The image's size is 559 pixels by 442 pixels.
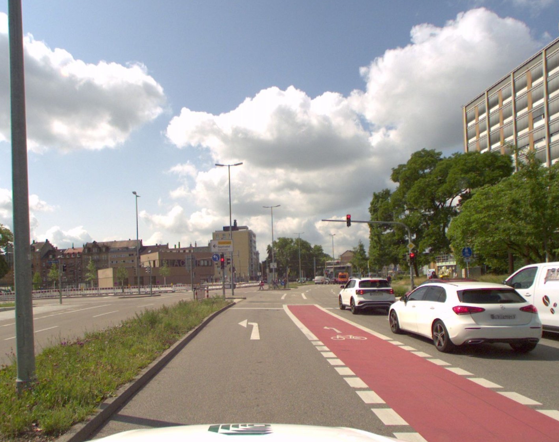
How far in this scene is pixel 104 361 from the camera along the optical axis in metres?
5.69

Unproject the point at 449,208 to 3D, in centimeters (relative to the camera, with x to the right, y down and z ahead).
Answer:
(2307, -124, 5709)

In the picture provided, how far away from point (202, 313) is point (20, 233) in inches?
421

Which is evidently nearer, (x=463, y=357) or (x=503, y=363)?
(x=503, y=363)

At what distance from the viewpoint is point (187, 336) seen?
359 inches

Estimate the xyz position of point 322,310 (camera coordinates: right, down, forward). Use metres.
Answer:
(2.01, 4.37, 18.83)

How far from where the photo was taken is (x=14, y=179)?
4552 mm

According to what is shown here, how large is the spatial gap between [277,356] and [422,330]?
3.75 meters

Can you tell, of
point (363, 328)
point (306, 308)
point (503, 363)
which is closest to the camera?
point (503, 363)

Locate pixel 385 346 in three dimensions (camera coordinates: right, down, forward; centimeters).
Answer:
(229, 275, 847)

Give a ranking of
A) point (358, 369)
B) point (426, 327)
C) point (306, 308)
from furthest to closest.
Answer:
point (306, 308) > point (426, 327) > point (358, 369)

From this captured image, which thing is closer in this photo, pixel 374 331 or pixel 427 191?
pixel 374 331

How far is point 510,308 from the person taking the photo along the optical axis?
7.79m

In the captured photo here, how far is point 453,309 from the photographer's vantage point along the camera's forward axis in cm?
792

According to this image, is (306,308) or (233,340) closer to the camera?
(233,340)

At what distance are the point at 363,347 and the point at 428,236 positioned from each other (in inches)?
2048

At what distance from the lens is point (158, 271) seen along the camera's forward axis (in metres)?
71.6

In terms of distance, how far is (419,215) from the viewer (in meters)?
58.5

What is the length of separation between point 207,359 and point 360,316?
32.3 feet

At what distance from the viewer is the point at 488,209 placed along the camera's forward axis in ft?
85.9

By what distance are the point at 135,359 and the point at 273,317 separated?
9.32 meters

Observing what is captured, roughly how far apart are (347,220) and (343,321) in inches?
581

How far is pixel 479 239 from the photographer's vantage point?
84.8 feet
